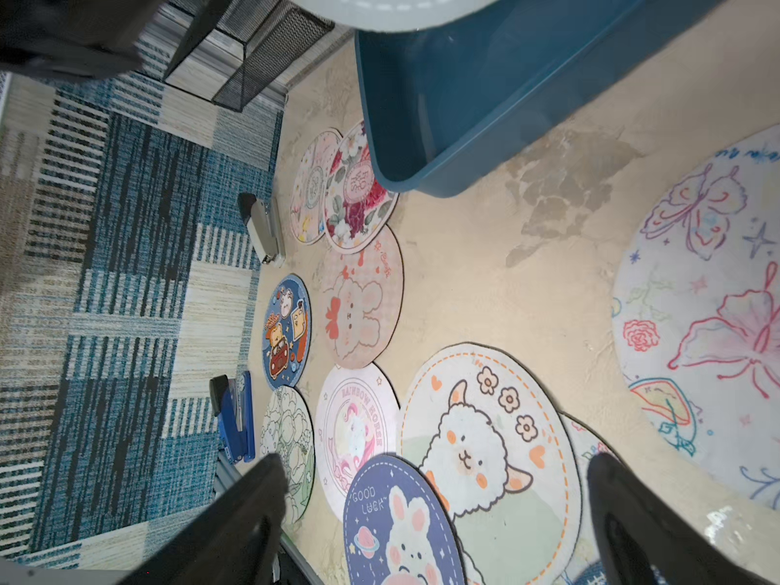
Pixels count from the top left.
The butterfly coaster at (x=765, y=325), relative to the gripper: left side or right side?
Right.
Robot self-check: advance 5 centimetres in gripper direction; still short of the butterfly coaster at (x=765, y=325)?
Yes.
